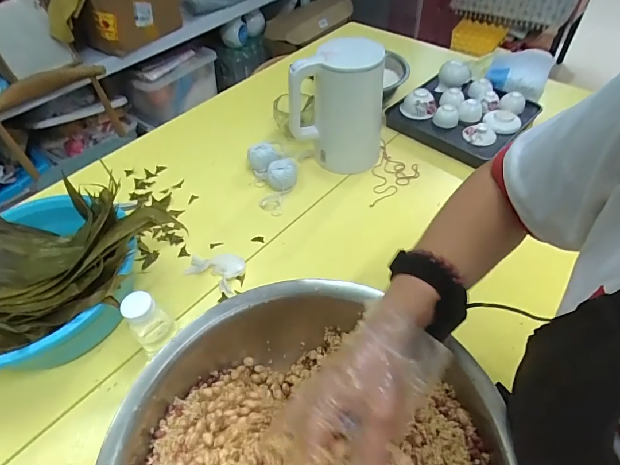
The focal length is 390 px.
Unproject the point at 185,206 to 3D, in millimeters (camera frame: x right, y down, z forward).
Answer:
(-250, -52, 778)

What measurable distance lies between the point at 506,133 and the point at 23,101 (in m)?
1.403

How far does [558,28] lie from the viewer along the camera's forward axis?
6.813ft

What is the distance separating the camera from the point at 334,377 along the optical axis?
0.325m

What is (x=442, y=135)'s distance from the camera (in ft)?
2.768

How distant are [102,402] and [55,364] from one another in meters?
0.098

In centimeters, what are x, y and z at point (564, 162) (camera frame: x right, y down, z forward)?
(19.2, -5.3, 29.3)

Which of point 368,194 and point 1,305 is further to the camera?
point 368,194

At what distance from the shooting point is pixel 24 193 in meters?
1.495

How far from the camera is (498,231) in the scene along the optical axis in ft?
1.251

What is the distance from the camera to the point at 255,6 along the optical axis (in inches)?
55.40

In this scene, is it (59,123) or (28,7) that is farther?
(59,123)

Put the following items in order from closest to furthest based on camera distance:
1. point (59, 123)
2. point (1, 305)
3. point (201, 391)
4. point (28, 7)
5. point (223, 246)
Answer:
point (201, 391) < point (1, 305) < point (223, 246) < point (28, 7) < point (59, 123)

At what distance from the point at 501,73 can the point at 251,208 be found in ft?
2.222

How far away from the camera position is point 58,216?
667mm

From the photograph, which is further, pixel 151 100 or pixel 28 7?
pixel 151 100

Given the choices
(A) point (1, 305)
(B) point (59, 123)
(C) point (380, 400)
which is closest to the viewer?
(C) point (380, 400)

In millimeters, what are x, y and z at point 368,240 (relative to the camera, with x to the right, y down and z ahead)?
(109, 16, 728)

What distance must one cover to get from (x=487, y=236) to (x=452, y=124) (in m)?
0.543

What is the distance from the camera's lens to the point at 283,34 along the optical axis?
155.6 cm

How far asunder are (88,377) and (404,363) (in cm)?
48.8

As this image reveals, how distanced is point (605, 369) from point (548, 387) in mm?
42

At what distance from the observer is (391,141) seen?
0.866 metres
